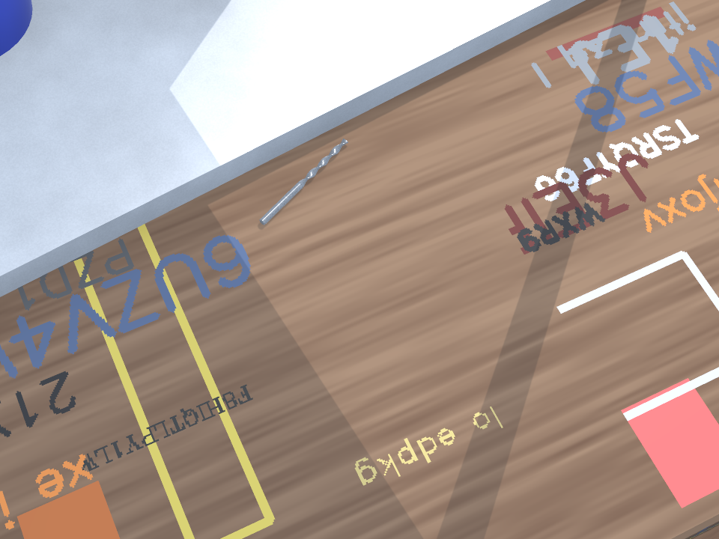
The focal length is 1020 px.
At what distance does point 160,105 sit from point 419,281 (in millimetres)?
132

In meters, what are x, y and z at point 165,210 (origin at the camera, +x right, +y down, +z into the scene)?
(-0.080, -0.024, 0.418)

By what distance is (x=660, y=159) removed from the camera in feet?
1.431

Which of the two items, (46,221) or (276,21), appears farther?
(276,21)

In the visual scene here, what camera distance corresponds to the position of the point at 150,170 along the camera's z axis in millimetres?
413

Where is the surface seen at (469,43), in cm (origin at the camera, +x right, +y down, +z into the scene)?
(4.8, -9.9, 44.8)

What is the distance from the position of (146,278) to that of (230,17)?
4.95 inches

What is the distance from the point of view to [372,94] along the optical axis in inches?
17.18

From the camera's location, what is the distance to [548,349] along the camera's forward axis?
15.56 inches

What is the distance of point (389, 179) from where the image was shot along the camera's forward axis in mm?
429

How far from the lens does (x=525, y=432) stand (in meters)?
0.380

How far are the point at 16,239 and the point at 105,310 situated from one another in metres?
0.044

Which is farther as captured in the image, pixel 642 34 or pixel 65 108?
pixel 642 34

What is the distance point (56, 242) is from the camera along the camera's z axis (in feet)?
1.302

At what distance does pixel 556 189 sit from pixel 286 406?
0.146 metres

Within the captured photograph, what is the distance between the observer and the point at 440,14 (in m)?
0.452

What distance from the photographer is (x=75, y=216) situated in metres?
0.402

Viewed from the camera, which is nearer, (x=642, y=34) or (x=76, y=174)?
(x=76, y=174)

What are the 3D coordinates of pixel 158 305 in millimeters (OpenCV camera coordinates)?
(-79, 14, 401)

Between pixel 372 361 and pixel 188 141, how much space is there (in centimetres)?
12.0

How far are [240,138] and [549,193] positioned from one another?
131 mm
